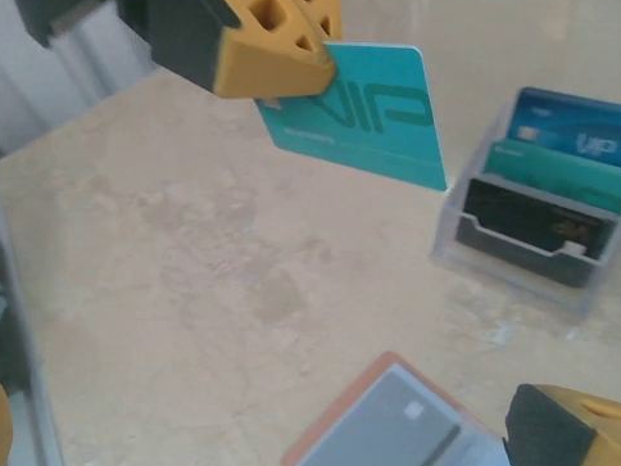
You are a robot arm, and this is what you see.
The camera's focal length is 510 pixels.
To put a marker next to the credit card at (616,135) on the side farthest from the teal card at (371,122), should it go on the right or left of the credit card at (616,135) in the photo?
Right
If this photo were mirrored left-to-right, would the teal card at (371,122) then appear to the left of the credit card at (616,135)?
No
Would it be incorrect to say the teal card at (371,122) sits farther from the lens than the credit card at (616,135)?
Yes
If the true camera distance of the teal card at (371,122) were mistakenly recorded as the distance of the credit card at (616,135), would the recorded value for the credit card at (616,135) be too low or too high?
Too low
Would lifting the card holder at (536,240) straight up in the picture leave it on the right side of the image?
Yes
